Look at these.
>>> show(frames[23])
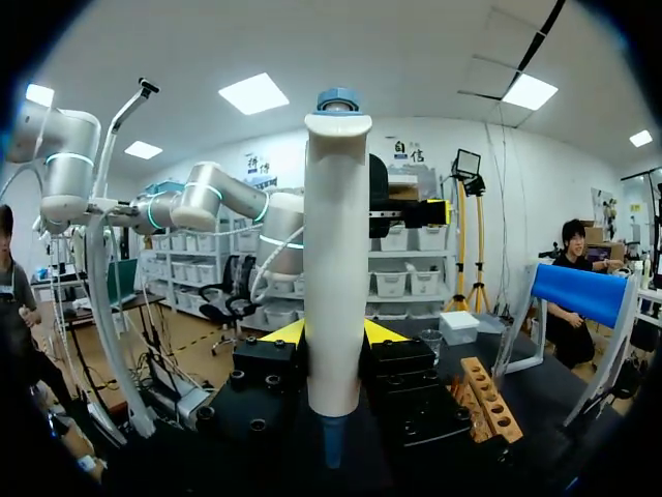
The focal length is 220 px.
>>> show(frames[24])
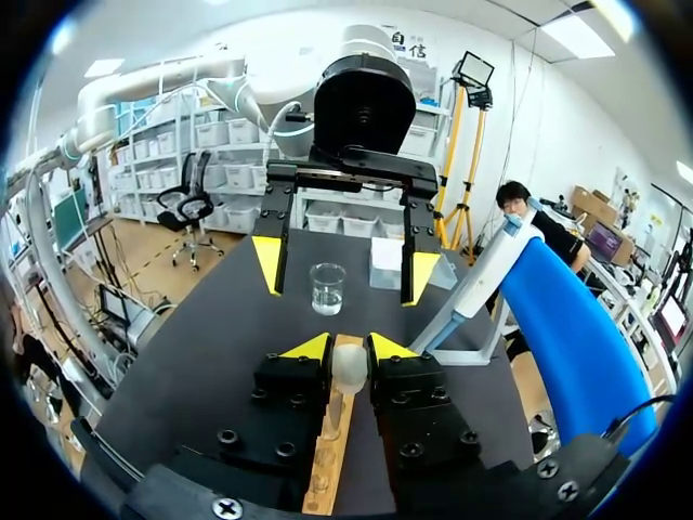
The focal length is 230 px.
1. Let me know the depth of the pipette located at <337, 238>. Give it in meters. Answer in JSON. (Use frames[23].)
{"value_m": 0.08}
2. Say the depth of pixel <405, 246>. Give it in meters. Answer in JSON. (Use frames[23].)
{"value_m": 1.90}
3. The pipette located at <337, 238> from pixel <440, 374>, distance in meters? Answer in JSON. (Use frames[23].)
{"value_m": 0.52}
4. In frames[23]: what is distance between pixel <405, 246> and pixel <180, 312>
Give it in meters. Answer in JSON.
{"value_m": 3.24}
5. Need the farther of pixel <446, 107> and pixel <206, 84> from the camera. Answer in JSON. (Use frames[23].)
{"value": "pixel <446, 107>"}
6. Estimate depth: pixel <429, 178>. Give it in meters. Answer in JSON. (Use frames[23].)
{"value_m": 2.30}
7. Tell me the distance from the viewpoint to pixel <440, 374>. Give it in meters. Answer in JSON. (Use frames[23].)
{"value_m": 0.41}
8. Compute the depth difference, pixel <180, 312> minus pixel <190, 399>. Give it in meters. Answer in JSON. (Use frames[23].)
{"value_m": 1.93}
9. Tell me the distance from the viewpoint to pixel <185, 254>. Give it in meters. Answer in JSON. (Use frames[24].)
{"value_m": 1.82}
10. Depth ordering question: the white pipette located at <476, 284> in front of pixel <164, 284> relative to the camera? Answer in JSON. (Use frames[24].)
{"value": true}
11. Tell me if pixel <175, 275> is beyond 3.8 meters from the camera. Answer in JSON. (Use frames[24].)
{"value": false}
